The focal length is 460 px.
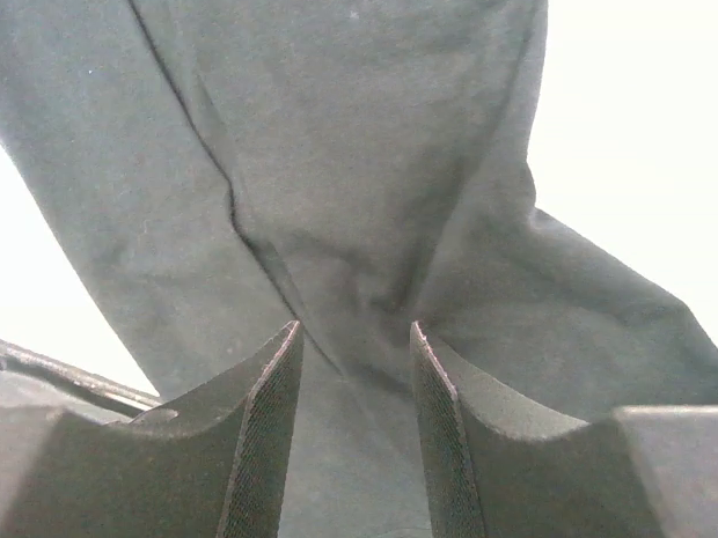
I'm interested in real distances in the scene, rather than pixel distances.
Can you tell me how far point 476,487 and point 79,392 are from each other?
29.5 cm

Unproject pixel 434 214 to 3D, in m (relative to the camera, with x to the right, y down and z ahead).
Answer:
(0.029, -0.021, 0.176)

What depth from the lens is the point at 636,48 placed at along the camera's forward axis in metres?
0.15

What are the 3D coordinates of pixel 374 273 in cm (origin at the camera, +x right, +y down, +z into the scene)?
(0.6, 0.2, 18.5)

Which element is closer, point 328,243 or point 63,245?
point 328,243

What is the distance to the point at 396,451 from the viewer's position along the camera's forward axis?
0.21m

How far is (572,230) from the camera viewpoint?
0.531ft

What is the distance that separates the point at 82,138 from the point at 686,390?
0.904ft

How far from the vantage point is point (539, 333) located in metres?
0.18

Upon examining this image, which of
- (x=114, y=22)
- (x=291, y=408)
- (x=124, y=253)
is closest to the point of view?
(x=291, y=408)

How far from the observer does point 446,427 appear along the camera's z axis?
0.283 feet

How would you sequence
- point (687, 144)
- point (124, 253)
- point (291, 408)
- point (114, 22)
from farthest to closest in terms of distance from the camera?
point (124, 253), point (114, 22), point (687, 144), point (291, 408)

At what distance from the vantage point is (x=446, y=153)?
0.17 metres

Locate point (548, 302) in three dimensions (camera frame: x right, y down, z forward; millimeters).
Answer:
(72, 13, 172)

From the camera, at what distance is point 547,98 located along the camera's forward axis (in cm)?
15.8

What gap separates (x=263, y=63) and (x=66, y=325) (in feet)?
0.65

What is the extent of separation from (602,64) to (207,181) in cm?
15.8

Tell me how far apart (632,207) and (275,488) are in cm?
14.9

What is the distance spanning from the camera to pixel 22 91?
215 mm

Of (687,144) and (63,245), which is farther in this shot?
(63,245)

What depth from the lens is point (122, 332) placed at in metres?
0.24

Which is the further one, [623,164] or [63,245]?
[63,245]

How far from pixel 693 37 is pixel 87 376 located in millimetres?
331
